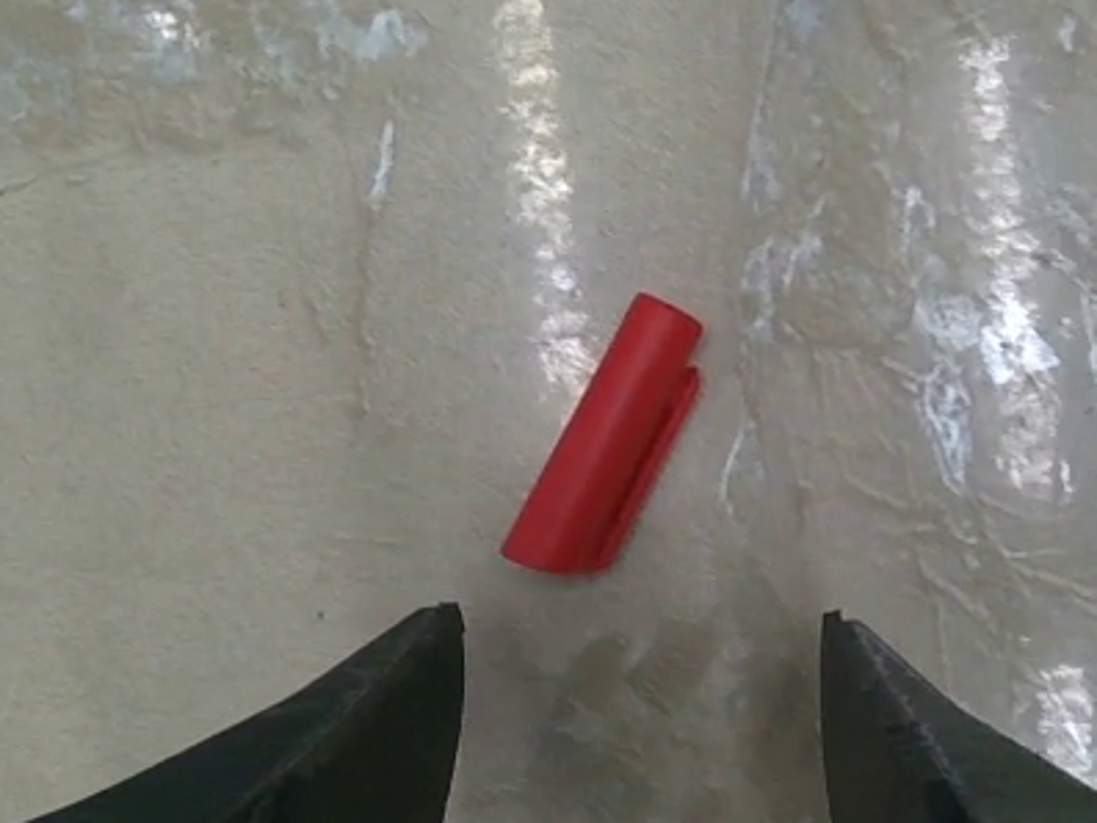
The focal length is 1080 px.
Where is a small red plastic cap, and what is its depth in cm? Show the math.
Pixel: (612, 451)
Edge pixels: (549, 570), (684, 313)
Size in pixels = √((684 − 549)² + (570 − 313)²) = 290 px
True size ≈ 4.1 cm
Distance = focal length × true size ÷ size in pixels = 1080 × 4.1 ÷ 290 = 15.3 cm
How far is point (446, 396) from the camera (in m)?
0.16
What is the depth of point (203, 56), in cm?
15.9
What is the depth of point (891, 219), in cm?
15.6
